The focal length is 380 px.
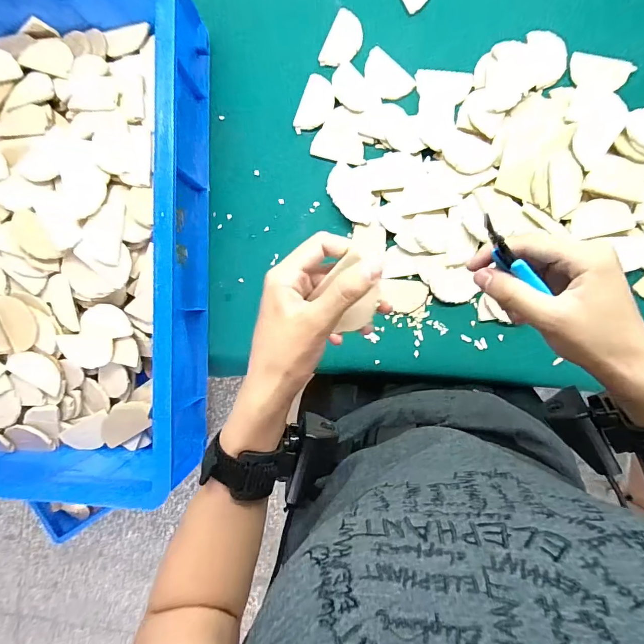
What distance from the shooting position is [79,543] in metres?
1.406

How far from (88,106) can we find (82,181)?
0.107 meters

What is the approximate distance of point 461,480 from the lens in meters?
0.233

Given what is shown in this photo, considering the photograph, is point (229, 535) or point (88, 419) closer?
point (229, 535)

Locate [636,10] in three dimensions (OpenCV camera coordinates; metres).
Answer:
(0.382, -0.378, 0.455)

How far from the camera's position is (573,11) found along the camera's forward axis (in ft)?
1.520

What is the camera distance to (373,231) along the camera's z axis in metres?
0.489

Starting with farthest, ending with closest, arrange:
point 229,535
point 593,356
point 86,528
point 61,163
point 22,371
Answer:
point 86,528, point 22,371, point 61,163, point 229,535, point 593,356

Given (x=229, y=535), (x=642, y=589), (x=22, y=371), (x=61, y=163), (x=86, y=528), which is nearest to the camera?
(x=642, y=589)

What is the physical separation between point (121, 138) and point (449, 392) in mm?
468

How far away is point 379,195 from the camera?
0.486m

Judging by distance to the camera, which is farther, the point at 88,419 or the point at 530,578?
the point at 88,419

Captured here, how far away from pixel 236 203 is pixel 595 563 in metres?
0.511

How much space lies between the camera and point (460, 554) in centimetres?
17.1

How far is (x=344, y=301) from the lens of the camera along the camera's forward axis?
0.226 meters

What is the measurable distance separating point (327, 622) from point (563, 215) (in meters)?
0.489

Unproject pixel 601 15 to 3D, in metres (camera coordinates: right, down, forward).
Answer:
(0.344, -0.375, 0.462)

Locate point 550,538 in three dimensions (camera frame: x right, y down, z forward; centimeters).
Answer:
(10.7, 10.1, 17.2)

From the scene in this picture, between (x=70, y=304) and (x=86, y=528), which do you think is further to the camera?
(x=86, y=528)

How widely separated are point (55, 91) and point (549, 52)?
60.4 cm

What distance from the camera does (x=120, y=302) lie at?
48.0 centimetres

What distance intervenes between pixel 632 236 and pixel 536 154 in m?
0.155

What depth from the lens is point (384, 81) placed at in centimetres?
49.2
